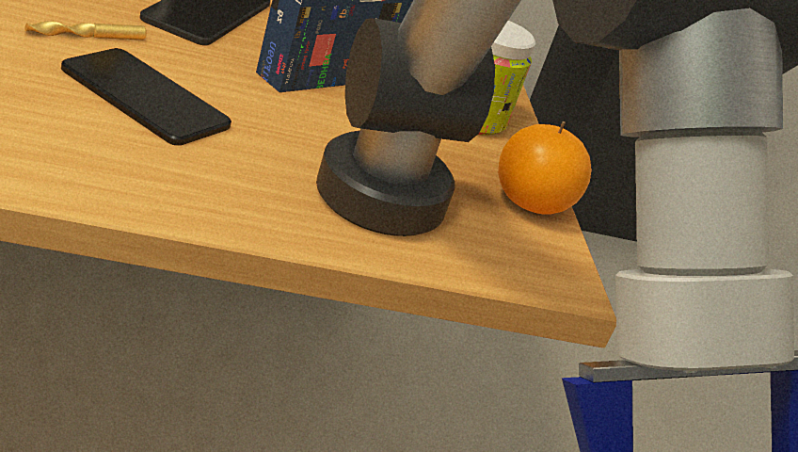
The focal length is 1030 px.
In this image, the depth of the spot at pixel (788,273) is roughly 40.4 cm.
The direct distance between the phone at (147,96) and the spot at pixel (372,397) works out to 89.7 cm.
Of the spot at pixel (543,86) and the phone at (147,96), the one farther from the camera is the spot at pixel (543,86).
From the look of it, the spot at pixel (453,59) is 71.2 cm from the camera.
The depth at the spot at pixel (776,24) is 39.7 cm.
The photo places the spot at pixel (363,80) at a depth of 75.9 cm.
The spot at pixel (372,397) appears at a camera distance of 164.6 cm.
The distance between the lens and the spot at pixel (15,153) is 74.4 cm.
